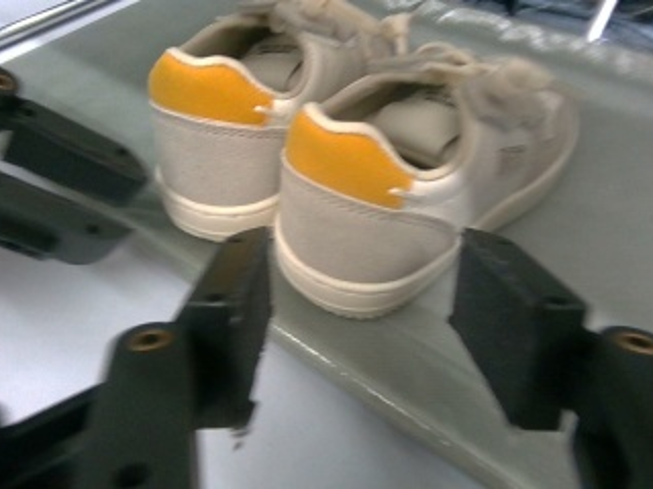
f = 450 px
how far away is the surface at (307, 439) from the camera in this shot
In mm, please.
I'd say 136 millimeters.
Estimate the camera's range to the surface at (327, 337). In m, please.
It's 0.153 meters away.
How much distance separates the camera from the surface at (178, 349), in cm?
Approximately 6.6 centimeters.
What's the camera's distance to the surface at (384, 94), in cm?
The depth is 15.7 centimeters.
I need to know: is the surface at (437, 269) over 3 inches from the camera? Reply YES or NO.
YES.
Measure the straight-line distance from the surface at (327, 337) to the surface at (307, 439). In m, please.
approx 0.033 meters
